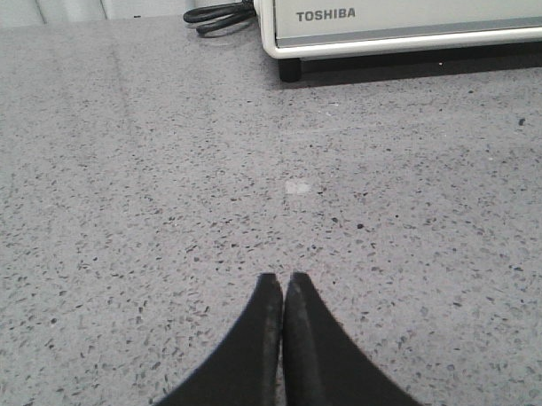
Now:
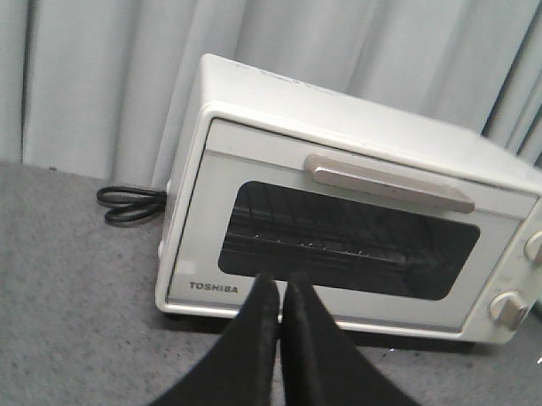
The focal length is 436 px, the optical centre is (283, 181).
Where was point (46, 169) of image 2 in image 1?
[131, 18]
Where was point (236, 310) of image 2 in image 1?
[359, 36]
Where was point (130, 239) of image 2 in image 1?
[228, 43]
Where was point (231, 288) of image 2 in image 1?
[347, 11]
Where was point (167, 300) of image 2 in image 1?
[277, 43]
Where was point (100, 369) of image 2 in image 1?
[227, 121]
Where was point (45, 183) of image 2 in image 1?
[133, 25]
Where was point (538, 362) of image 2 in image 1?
out of view
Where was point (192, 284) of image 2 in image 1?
[300, 14]
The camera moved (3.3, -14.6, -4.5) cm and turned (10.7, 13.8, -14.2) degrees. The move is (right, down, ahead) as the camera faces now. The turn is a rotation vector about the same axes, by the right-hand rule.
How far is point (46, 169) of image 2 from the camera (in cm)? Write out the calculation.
In image 1: (131, 18)
Lens distortion: small
With the camera's turn undone = (131, 18) rotated by (-10.7, -13.8, 14.2) degrees = (54, 47)
Parallax in y = 47 - 169 = -122 px
Pixels from centre = 47 - 181 = -134 px
Depth = (focal length × move down - pixels from centre × move ahead) / parallax = (436 × (-14.6) - (-134) × (-4.5)) / (-122) = (-6365.6 - 603) / (-122) = -6968.6 / (-122) = 57.1 cm
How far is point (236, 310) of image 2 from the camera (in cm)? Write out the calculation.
In image 1: (359, 36)
Lens distortion: small
With the camera's turn undone = (359, 36) rotated by (-10.7, -13.8, 14.2) degrees = (275, 132)
Parallax in y = 132 - 310 = -178 px
Pixels from centre = 132 - 181 = -49 px
Depth = (focal length × move down - pixels from centre × move ahead) / parallax = (436 × (-14.6) - (-49) × (-4.5)) / (-178) = (-6365.6 - 220.5) / (-178) = -6586.1 / (-178) = 37.0 cm
